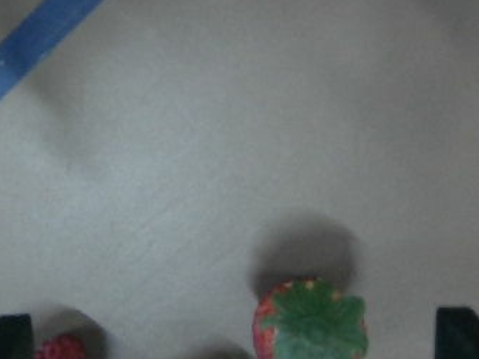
What planar nudge makes the fingers point straight at the strawberry seen at (309, 334)?
The offset is 0.021 m right and 0.007 m down.
How far away from the viewer does the strawberry seen at (309, 334) sit?
Estimated at 0.171 m.
